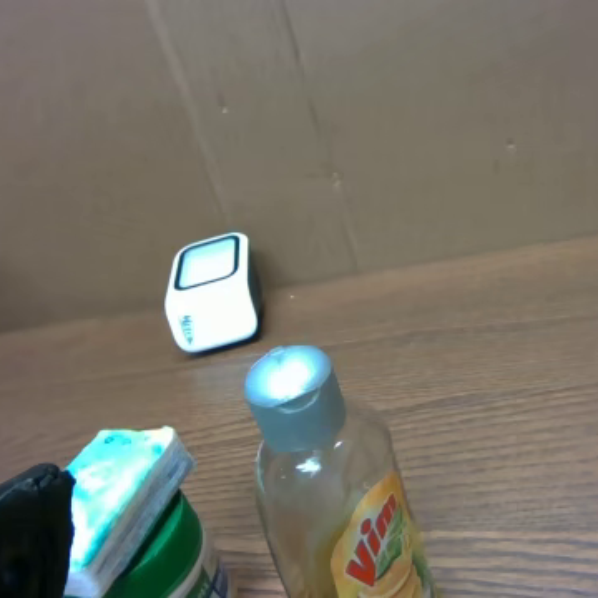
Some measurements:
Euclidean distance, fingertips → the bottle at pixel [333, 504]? approximately 9.8cm
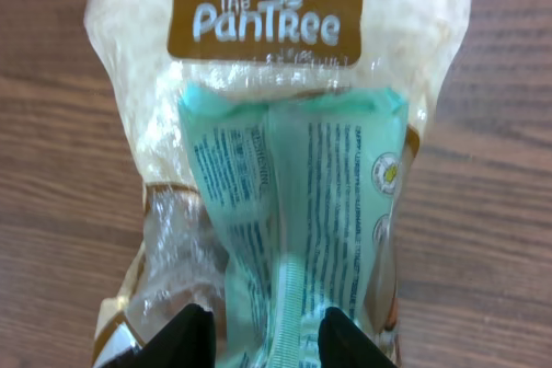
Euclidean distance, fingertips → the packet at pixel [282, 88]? approximately 8.7cm
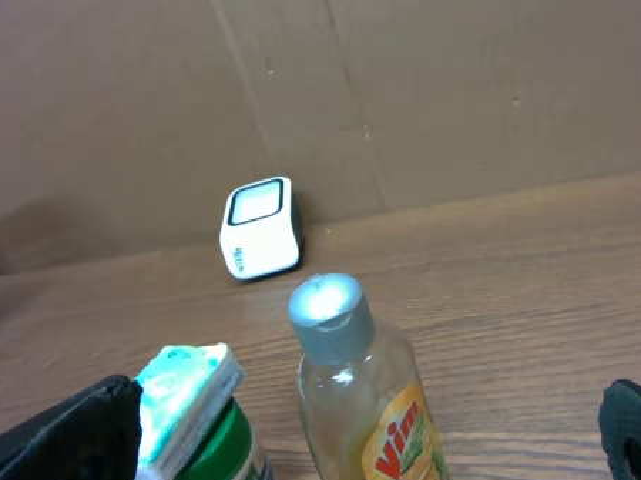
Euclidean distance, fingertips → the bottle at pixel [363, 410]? approximately 9.8cm
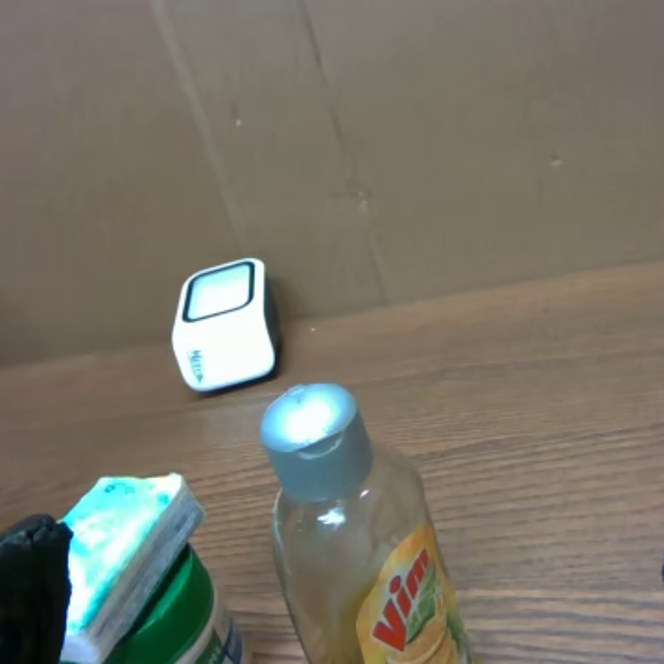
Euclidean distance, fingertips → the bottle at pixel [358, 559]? approximately 9.8cm
